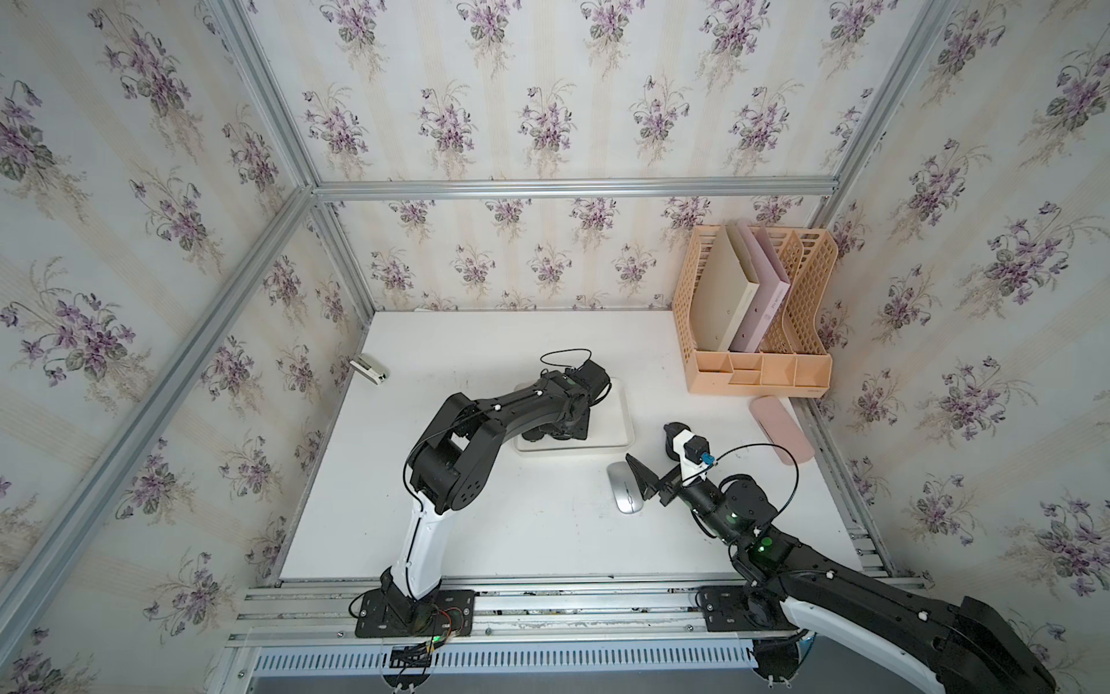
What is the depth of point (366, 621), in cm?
73.3
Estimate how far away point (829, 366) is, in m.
1.006
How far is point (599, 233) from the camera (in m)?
1.099
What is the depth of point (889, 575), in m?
0.823
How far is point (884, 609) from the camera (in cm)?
49.6
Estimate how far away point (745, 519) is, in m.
0.584
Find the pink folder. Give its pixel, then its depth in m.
(772, 291), 0.882 m
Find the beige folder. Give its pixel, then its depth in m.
(723, 290), 1.018 m
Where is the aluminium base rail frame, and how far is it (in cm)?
(635, 635), 72.6 cm
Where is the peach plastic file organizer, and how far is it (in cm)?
(792, 358), 101.5 cm
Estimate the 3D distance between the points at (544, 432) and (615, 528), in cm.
23.8
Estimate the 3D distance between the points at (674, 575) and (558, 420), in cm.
38.8
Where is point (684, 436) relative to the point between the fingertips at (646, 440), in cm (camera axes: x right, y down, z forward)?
3.8, -2.9, -10.3
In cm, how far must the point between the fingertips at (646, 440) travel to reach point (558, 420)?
18.1
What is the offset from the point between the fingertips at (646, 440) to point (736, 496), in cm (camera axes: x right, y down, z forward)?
9.5, 4.5, -16.1
